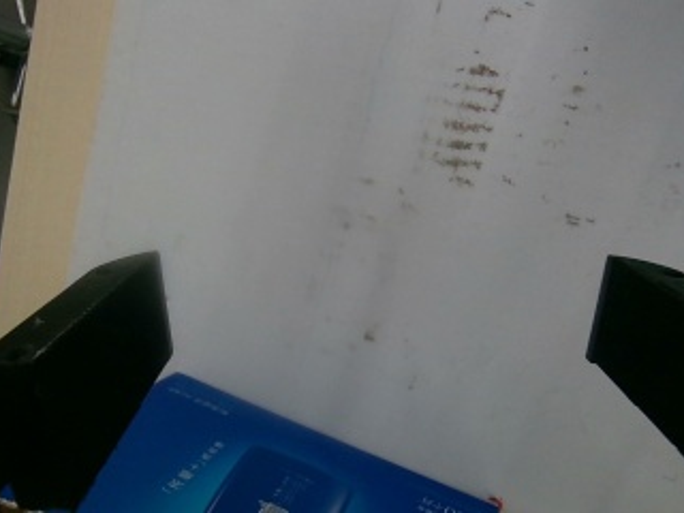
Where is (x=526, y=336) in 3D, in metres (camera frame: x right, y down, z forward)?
(0.114, 0.049, 0.288)

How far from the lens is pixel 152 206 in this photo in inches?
13.42

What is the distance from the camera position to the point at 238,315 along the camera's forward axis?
1.090 feet

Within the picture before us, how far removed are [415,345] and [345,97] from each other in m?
0.167

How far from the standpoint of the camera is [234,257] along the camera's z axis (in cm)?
32.9

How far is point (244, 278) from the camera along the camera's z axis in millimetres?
328

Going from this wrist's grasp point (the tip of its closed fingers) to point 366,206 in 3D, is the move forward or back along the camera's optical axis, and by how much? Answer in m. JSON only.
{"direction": "forward", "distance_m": 0.189}

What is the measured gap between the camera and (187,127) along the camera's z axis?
328 millimetres

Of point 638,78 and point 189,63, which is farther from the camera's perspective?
point 189,63

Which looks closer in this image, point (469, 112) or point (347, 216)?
point (469, 112)

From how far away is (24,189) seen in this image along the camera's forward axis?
37.1 centimetres

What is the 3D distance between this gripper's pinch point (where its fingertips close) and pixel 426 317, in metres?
0.195

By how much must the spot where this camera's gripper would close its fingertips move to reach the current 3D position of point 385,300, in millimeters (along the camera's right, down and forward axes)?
(21, 21, 192)

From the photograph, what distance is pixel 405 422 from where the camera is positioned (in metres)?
0.310

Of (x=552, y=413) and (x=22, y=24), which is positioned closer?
(x=552, y=413)

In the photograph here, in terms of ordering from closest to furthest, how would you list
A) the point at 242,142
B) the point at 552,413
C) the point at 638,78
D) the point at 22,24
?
the point at 638,78, the point at 552,413, the point at 242,142, the point at 22,24

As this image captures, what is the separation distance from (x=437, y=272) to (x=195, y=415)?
183mm

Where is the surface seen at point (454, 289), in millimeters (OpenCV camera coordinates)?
(71, 21, 295)

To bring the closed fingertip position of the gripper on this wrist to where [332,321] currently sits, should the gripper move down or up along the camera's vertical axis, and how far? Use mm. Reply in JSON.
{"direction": "down", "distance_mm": 37}

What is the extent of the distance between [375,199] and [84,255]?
0.234m

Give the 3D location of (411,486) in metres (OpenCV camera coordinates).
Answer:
(0.044, 0.146, 0.295)

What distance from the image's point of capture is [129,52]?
33.3 centimetres

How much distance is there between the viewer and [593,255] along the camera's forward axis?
0.902 ft

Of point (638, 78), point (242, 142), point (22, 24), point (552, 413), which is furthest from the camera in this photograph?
point (22, 24)

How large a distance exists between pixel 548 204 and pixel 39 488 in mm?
278

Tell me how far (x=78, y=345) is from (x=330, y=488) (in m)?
0.238

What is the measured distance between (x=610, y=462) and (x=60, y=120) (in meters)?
0.452
